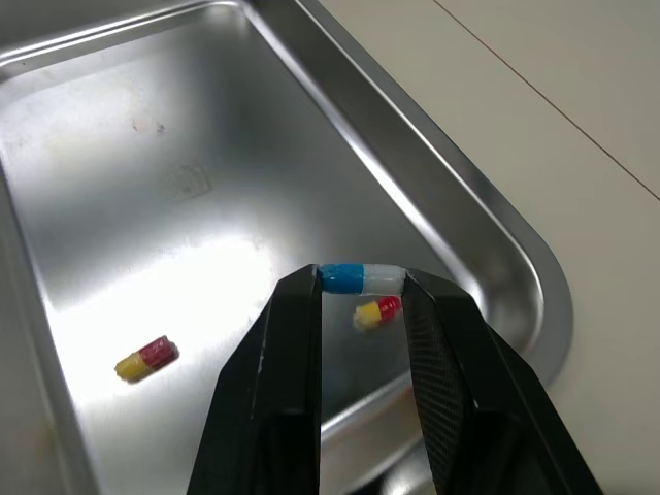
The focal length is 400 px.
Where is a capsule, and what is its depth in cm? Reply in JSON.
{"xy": [159, 353], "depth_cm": 15.3}
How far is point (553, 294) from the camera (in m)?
0.153
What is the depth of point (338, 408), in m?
0.151
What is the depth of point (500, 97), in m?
0.240
